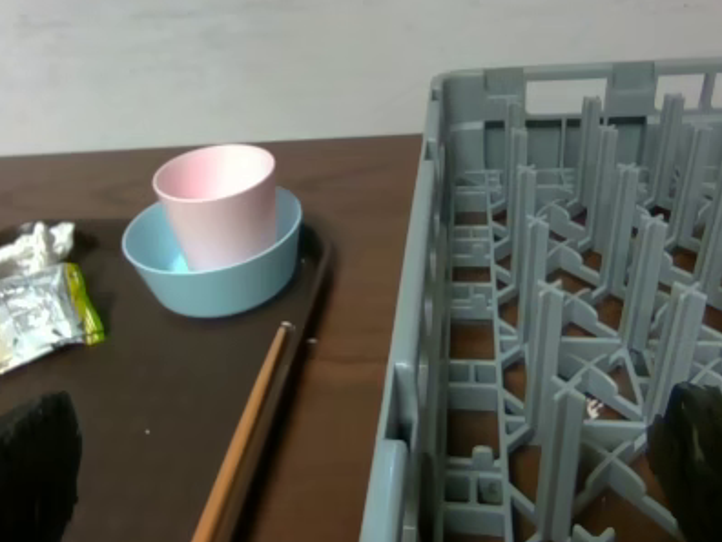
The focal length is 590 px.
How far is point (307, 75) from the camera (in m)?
0.59
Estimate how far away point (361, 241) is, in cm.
44.6
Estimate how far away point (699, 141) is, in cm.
38.5
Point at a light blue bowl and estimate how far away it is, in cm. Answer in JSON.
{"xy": [214, 292], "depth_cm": 36.0}
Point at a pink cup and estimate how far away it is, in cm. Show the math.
Location: (230, 225)
Edge pixels: (172, 225), (272, 181)
Span in pixels = sqrt((272 - 172)^2 + (225 - 181)^2) = 109 px
Actual span: about 6.6 cm
Depth = focal length * actual span / span in pixels = 590 * 6.6 / 109 = 35.7 cm
